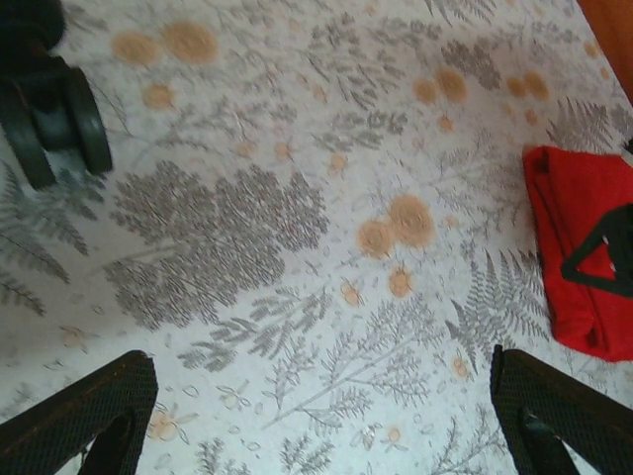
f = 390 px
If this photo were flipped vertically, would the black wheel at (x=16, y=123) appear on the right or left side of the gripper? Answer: left
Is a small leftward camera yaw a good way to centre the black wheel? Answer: yes
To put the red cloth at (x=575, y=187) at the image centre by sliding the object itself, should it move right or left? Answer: left
